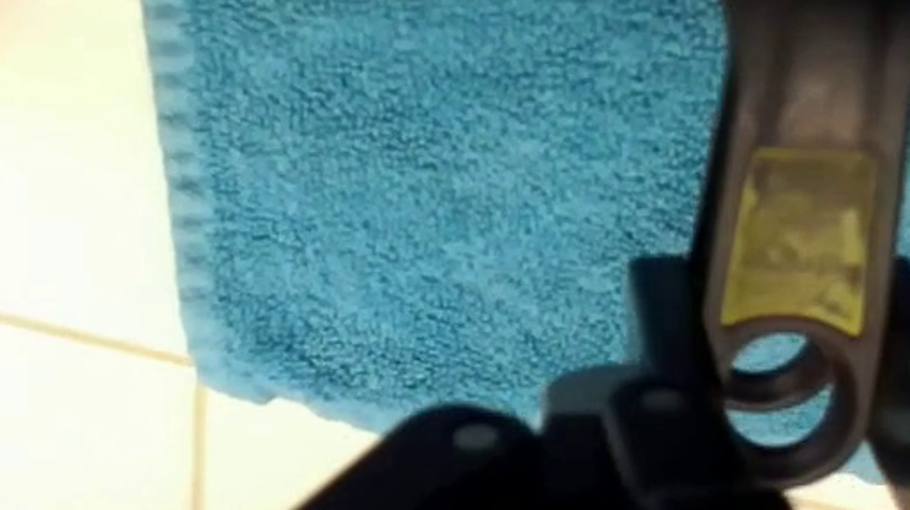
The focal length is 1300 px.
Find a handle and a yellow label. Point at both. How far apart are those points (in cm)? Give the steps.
Handle: pixel (831, 18), depth ~ 14.4 cm
Yellow label: pixel (808, 195), depth ~ 15.0 cm
Offset across the image ~ 2.0 cm
Depth offset = 15.0 - 14.4 = 0.6 cm
Straight-line distance = sqrt(offset across the image**2 + depth offset**2) = sqrt(2.0**2 + 0.6**2) = 2.1 cm
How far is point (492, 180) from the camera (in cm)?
24.1
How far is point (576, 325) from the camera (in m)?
0.26
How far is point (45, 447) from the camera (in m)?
0.33
